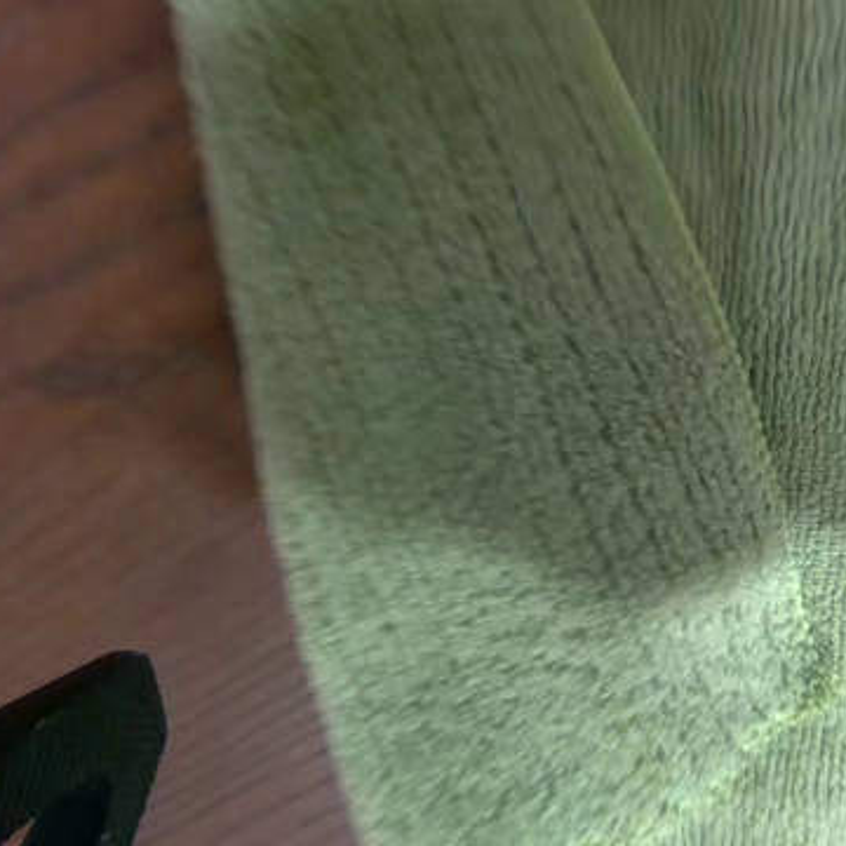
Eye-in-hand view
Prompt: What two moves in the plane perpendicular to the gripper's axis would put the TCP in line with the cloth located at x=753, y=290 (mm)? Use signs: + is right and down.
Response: (+39, -36)

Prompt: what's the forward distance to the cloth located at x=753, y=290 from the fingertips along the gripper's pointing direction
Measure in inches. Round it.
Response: 2

